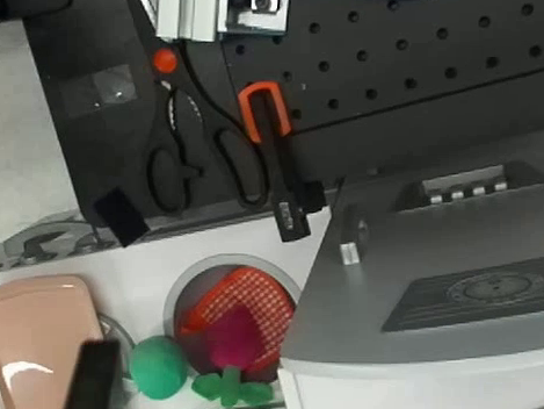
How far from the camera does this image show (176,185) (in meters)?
0.63

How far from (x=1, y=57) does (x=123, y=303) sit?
626 mm

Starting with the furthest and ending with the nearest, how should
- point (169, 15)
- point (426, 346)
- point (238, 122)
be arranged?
1. point (238, 122)
2. point (169, 15)
3. point (426, 346)

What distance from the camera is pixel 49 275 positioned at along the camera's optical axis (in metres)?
0.94

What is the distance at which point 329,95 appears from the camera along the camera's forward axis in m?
0.59

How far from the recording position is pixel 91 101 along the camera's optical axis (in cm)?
62.6

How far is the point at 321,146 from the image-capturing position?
0.60 meters

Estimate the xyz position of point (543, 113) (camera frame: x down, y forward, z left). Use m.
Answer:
(-0.057, 0.568, -0.172)

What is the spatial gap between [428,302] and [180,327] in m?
0.48

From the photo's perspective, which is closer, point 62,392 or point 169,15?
point 169,15

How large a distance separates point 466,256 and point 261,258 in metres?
0.35

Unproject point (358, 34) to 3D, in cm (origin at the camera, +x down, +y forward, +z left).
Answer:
(-11.0, 57.4, -5.6)

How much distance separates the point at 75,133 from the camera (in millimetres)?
635

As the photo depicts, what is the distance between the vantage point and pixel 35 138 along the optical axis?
1.42 m

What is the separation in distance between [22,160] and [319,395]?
1047mm

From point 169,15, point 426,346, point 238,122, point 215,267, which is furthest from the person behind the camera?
point 215,267

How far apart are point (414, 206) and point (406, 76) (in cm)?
22.4

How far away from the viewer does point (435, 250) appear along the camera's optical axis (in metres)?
0.63

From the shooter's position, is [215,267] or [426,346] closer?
[426,346]

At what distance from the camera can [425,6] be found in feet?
1.85

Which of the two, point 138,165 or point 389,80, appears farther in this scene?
point 138,165

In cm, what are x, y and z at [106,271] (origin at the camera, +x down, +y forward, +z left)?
(7.5, 94.3, 18.7)

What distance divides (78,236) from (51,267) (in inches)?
3.76
